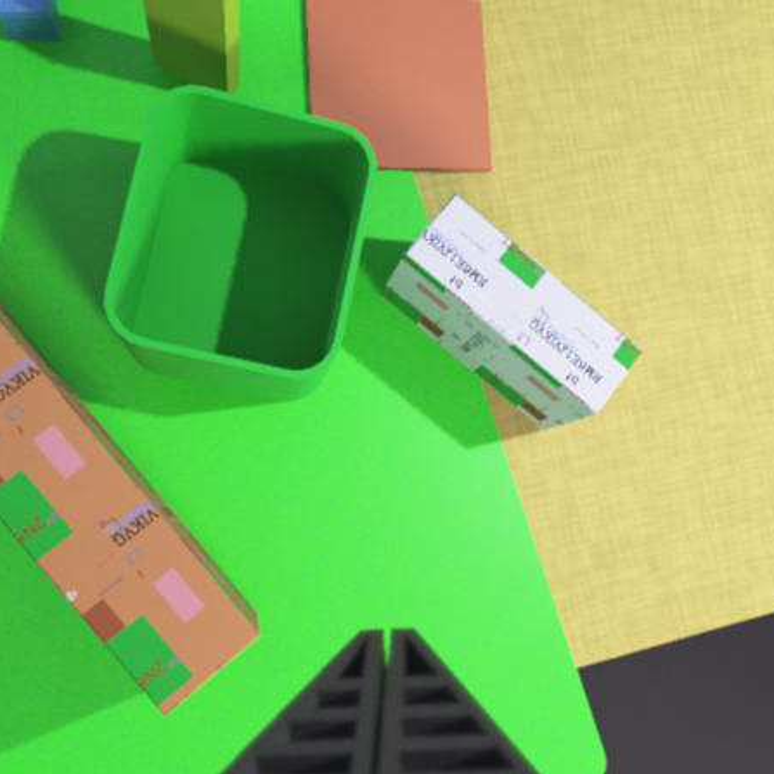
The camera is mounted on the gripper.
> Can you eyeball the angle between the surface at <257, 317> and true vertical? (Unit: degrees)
90
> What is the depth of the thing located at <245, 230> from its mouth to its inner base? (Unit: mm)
69
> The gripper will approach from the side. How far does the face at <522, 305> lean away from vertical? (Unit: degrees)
90
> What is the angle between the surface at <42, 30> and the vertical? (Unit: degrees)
0
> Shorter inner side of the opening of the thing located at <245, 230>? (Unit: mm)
88
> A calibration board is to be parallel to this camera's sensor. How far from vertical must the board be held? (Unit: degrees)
78
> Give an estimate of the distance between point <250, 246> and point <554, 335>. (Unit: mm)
155
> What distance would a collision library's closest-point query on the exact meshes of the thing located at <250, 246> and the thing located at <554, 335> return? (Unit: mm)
18
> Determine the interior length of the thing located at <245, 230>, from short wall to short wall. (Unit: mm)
104
